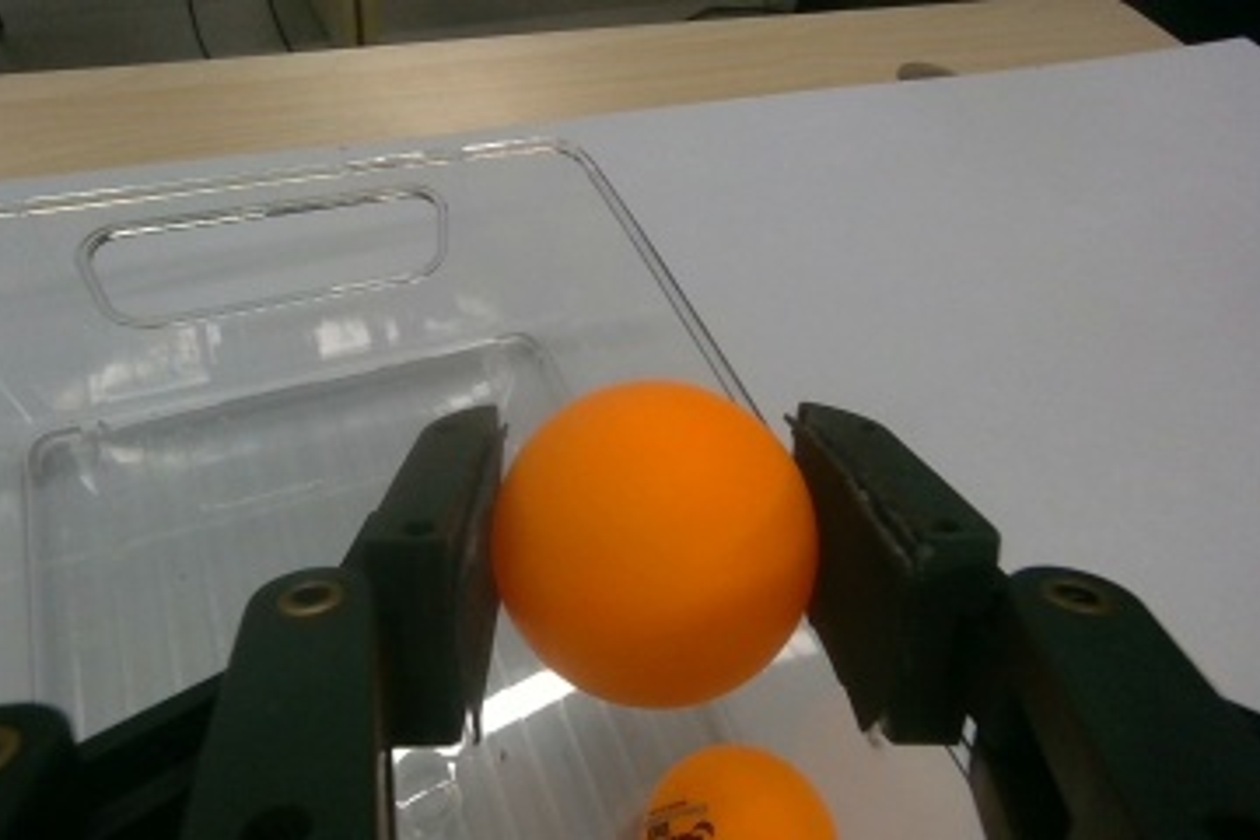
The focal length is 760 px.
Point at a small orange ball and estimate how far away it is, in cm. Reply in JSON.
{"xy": [729, 796], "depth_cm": 14.9}
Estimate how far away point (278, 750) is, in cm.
5.2
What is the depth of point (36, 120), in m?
0.31
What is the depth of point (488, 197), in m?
0.30
